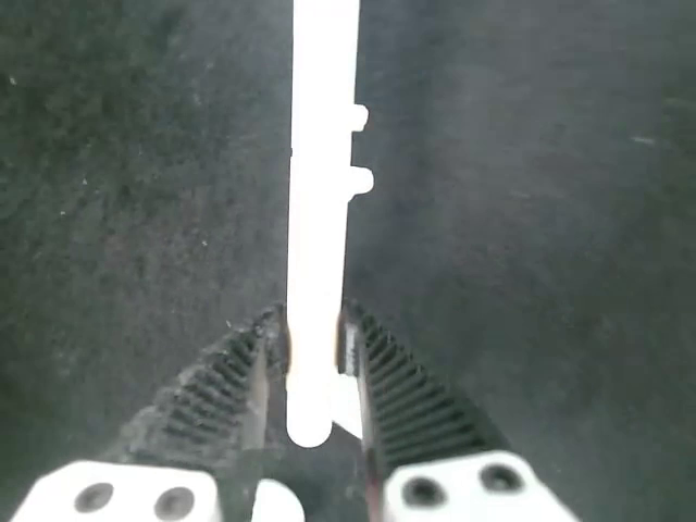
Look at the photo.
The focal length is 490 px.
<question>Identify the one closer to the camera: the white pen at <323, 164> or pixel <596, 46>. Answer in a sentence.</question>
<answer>The white pen at <323, 164> sits closer.</answer>
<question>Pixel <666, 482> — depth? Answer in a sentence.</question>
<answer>It's roughly 7.0 in from the lens.</answer>
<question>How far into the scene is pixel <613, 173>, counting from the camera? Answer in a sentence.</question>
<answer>I'd estimate 5.9 in.</answer>
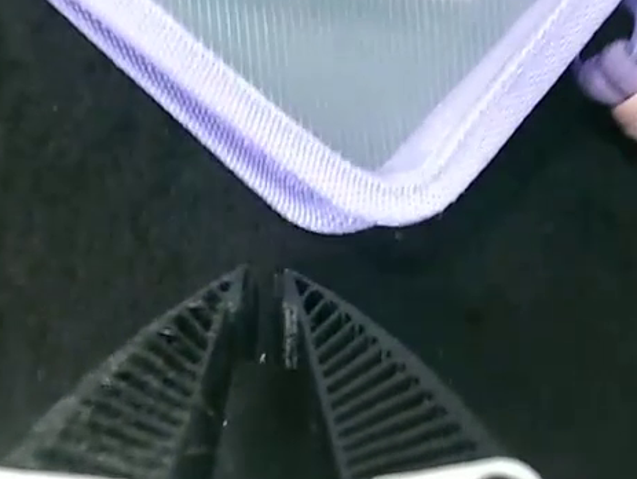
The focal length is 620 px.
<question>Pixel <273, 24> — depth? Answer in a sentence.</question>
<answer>It's roughly 5.6 in from the lens.</answer>
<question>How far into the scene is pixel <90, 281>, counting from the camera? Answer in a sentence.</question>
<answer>I'd estimate 6.0 in.</answer>
